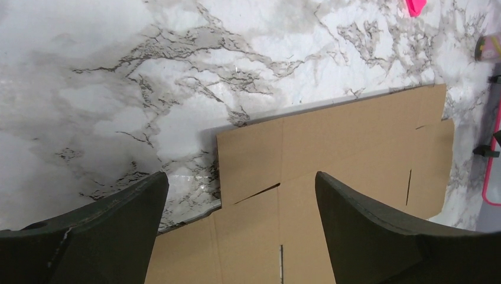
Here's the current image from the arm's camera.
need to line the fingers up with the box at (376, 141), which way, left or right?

Right.

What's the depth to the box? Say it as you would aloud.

Thirty centimetres.

